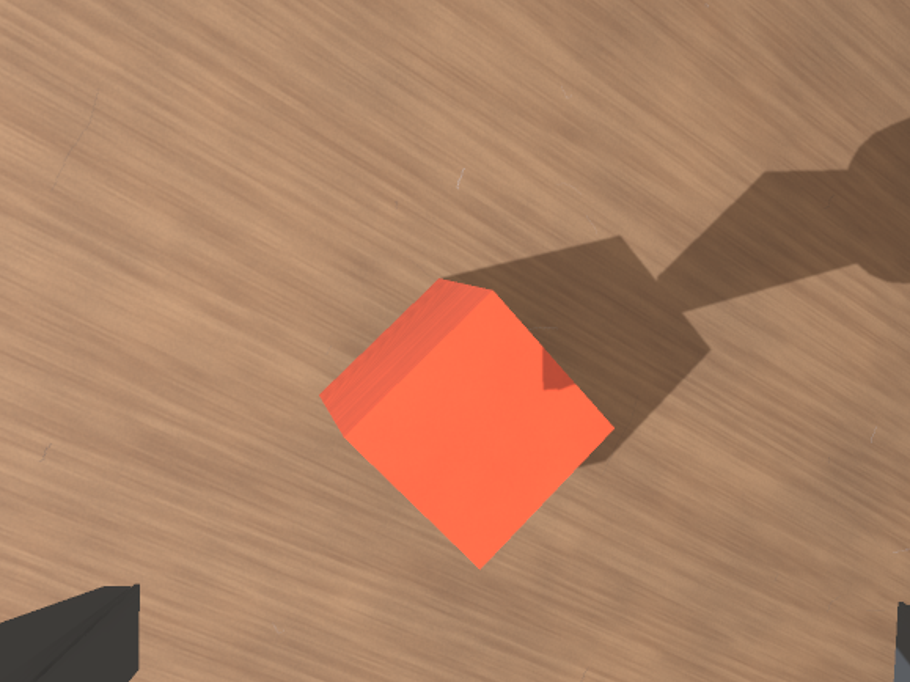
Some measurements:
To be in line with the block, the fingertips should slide 6 millimeters left.
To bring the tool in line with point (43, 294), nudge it left.
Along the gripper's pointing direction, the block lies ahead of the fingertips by 91 millimeters.
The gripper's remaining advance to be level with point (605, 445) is 159 millimeters.
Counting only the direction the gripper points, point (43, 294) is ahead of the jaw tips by 108 millimeters.
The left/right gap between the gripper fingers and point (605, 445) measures 42 millimeters right.
